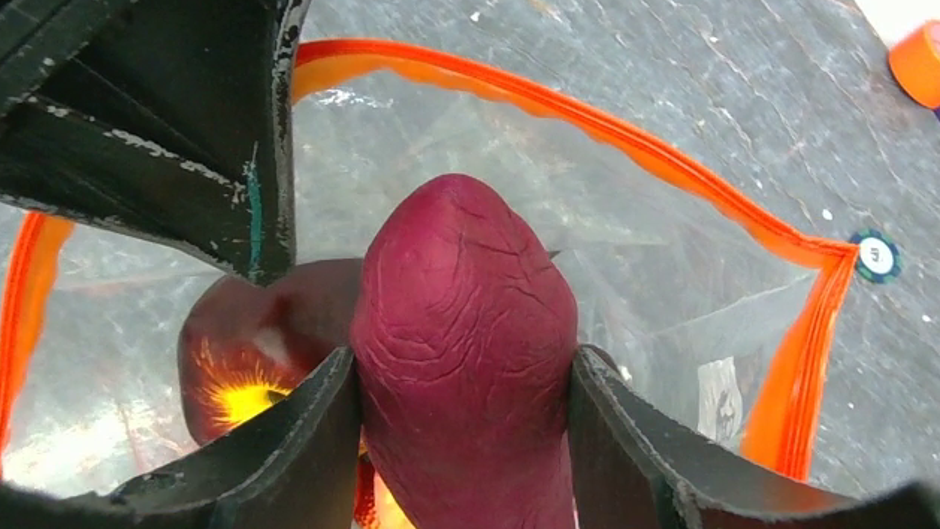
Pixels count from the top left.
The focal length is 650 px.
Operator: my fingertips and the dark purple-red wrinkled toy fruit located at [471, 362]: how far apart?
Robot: about 1.1 in
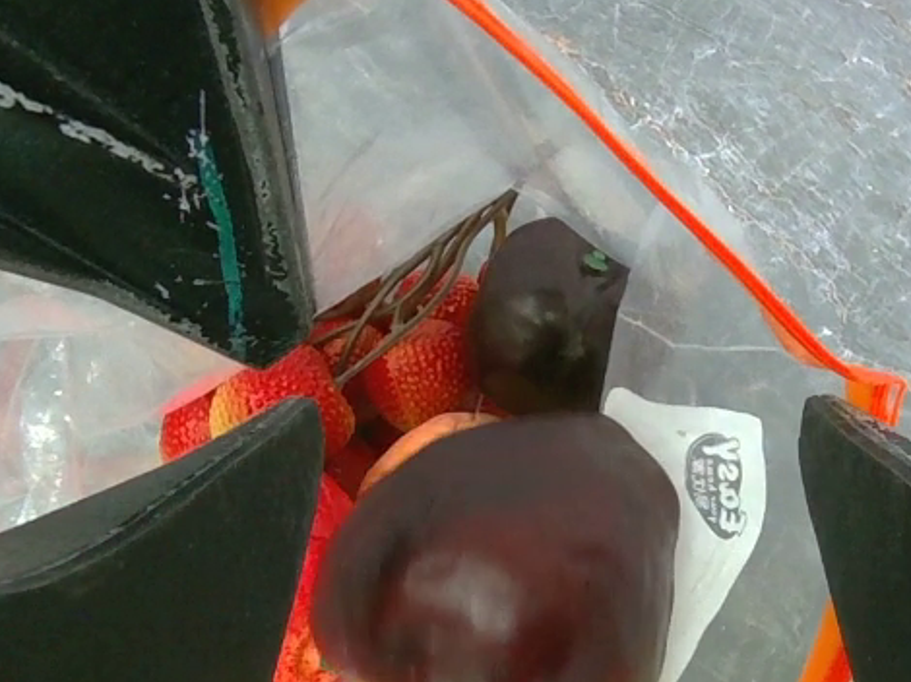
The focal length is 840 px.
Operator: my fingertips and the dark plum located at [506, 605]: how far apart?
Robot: about 1.4 in
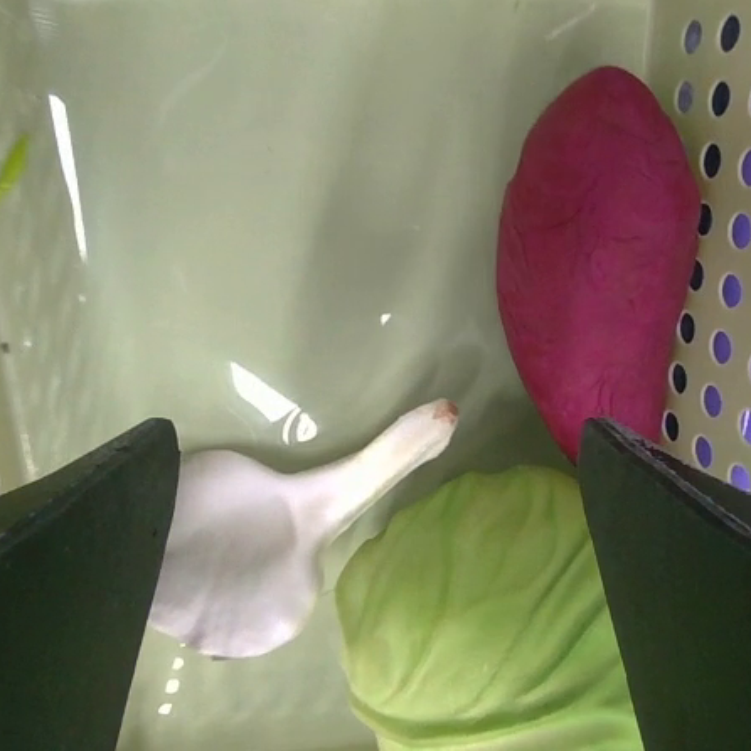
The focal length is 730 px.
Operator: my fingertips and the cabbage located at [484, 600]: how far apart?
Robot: about 2.5 in
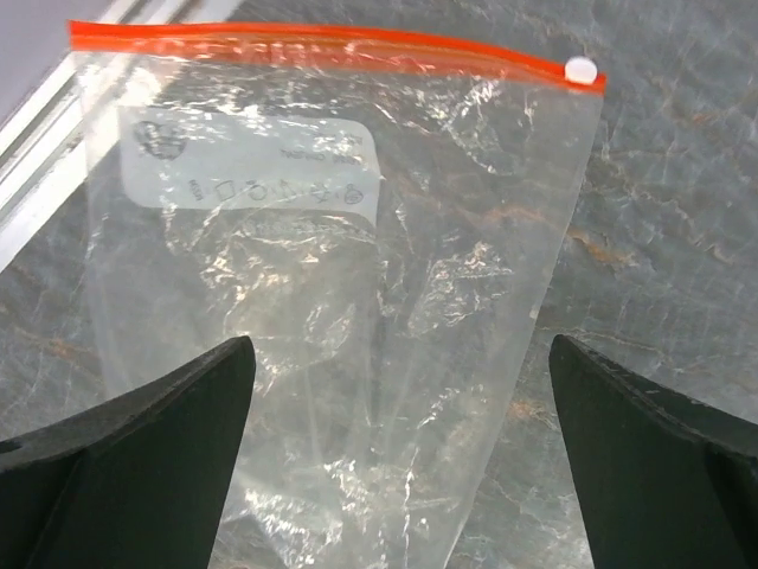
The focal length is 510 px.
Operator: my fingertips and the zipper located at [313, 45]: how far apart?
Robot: about 7.8 in
